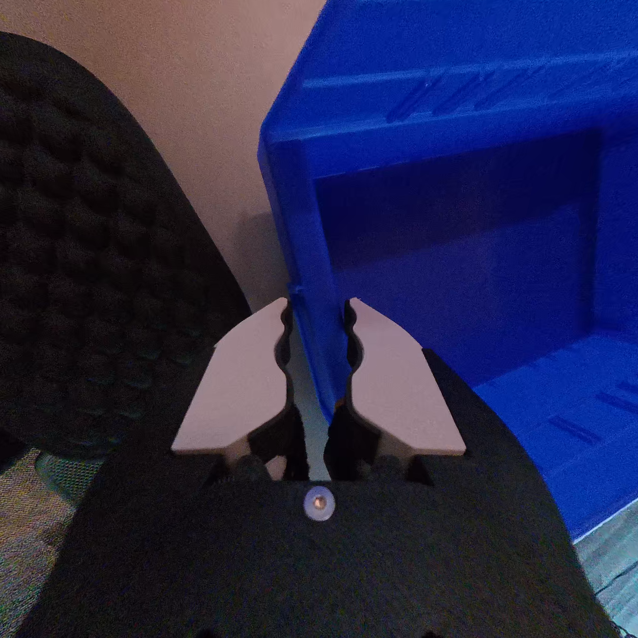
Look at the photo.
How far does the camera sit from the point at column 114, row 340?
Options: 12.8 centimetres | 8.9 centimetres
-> 12.8 centimetres
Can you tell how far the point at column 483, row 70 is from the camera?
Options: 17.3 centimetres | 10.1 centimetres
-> 10.1 centimetres
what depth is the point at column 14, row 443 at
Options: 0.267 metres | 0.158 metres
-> 0.267 metres
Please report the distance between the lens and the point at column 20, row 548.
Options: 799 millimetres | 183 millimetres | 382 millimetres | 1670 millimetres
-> 799 millimetres
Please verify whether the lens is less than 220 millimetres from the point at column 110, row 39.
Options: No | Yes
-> Yes
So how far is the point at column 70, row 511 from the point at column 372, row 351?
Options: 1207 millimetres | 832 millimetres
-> 1207 millimetres
